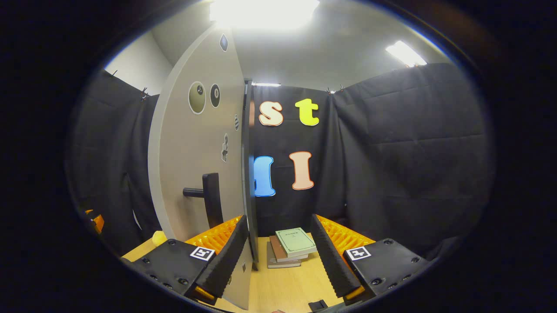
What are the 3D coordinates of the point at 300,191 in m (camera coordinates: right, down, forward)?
(0.144, 0.240, 0.897)

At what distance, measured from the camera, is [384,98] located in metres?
0.585

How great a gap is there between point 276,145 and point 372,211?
773 mm

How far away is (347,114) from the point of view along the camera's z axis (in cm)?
87.0

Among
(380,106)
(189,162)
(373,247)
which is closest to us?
(373,247)

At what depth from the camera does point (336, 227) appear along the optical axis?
110mm

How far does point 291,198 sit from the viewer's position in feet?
2.894

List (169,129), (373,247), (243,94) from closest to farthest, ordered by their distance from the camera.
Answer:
(373,247)
(169,129)
(243,94)

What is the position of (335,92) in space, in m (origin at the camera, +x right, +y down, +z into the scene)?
(0.468, -0.641, 0.974)

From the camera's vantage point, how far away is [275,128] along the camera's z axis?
2.971ft

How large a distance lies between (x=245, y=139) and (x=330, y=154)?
2.346 ft

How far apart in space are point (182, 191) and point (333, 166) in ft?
3.060

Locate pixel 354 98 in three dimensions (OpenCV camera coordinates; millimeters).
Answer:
(533, -498, 796)

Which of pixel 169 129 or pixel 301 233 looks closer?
pixel 169 129

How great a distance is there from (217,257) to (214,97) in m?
0.258

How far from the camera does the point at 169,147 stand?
112mm

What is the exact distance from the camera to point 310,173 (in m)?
0.918

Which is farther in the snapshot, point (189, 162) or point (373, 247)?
point (189, 162)

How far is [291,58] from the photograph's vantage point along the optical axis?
1079 mm

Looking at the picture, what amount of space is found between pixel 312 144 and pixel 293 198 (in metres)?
0.434

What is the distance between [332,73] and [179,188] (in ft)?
5.017

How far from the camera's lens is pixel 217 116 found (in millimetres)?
232

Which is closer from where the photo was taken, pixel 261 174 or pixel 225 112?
pixel 225 112
